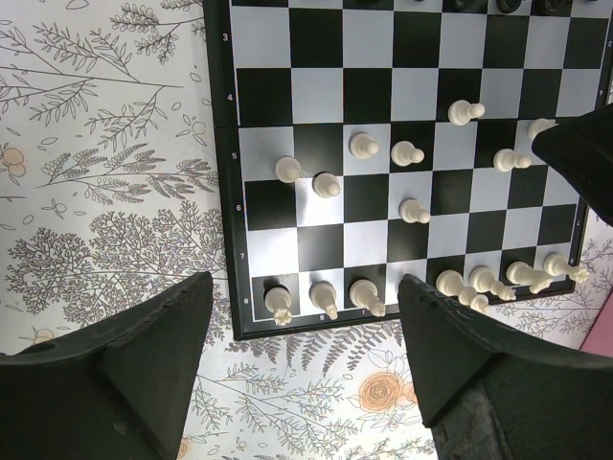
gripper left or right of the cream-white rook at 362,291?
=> left
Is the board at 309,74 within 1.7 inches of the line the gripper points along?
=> yes
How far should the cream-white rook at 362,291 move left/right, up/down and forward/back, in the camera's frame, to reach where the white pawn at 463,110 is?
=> 2 inches right, 5 inches up, 1 inch back
